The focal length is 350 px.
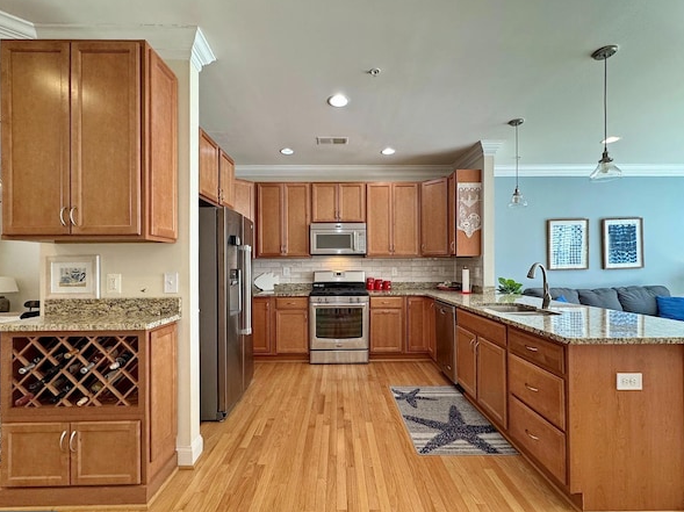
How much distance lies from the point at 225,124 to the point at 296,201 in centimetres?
148

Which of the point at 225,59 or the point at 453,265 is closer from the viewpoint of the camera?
the point at 225,59

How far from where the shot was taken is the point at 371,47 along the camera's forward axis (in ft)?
7.45

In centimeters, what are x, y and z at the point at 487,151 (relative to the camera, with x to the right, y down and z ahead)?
(168, -120, 407)

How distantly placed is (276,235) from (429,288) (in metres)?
2.28

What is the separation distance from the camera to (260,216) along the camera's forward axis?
4716 millimetres

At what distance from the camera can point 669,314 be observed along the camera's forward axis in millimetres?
4602

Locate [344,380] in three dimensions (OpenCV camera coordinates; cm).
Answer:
(2, 133, 371)

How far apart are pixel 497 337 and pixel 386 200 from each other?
268 cm

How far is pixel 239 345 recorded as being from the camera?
3.11 m

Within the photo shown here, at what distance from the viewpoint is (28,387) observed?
1771mm

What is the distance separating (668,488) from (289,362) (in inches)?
139

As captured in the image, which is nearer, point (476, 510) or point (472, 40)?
point (476, 510)

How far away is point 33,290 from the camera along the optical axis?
4.60 m

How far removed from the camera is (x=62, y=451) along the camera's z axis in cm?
173

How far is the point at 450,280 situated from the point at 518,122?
2325 millimetres

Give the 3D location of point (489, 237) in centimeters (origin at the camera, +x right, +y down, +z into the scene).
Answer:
(174, -22, 415)

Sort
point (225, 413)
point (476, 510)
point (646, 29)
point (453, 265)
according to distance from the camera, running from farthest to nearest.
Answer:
1. point (453, 265)
2. point (225, 413)
3. point (646, 29)
4. point (476, 510)

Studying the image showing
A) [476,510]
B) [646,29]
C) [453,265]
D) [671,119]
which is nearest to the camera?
[476,510]

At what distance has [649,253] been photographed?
513 centimetres

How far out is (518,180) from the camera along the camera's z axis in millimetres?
5236

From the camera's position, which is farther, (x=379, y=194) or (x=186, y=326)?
(x=379, y=194)

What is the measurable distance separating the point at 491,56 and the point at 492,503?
8.84 feet
